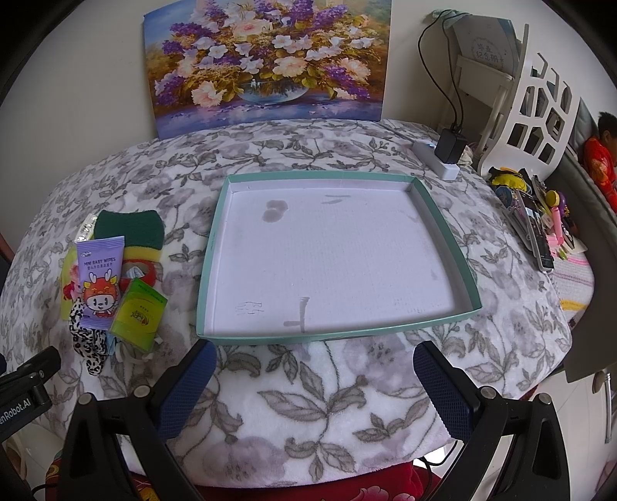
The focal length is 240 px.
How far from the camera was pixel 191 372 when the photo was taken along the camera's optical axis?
0.08 m

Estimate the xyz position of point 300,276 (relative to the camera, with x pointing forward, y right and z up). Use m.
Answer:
(0.253, -0.013, -0.006)

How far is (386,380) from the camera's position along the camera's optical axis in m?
0.20

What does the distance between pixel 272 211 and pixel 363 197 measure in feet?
0.44

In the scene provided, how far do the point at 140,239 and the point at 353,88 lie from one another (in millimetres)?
565

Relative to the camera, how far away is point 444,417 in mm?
69

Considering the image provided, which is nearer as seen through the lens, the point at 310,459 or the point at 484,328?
the point at 310,459

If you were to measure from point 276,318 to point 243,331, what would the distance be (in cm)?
3.5

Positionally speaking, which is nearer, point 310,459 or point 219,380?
point 310,459

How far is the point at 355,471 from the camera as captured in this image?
147mm

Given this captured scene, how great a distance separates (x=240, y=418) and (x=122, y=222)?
260mm

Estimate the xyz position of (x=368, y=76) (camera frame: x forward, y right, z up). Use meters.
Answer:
(0.428, 0.138, 0.483)

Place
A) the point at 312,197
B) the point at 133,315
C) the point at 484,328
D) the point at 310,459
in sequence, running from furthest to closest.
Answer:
1. the point at 312,197
2. the point at 484,328
3. the point at 133,315
4. the point at 310,459

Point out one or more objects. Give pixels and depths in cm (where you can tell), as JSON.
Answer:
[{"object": "black adapter", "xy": [447, 150], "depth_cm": 35.8}, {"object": "purple baby wipes pack", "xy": [100, 278]}, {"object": "green-and-yellow sponge", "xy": [131, 231], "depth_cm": 22.2}, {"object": "teal-rimmed tray", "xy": [216, 247], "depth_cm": 26.1}, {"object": "flower painting", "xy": [270, 58]}]

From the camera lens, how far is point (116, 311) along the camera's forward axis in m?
0.17

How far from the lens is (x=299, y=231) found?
0.945ft

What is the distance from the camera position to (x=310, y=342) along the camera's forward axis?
217 millimetres

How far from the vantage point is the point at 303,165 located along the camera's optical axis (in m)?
0.38
